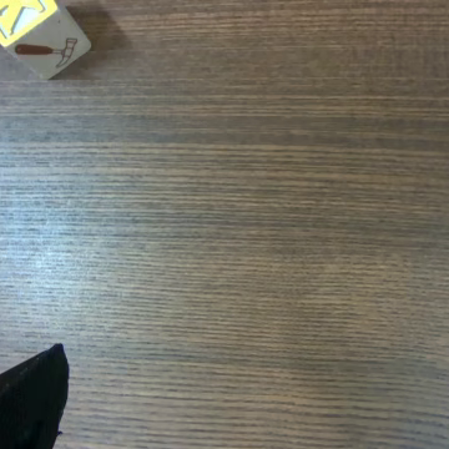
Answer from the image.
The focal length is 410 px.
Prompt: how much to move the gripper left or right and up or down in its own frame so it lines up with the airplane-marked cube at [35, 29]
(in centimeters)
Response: Left: 9.9 cm, up: 7.5 cm.

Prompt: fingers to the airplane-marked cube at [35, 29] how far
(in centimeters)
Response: 17.3 cm.

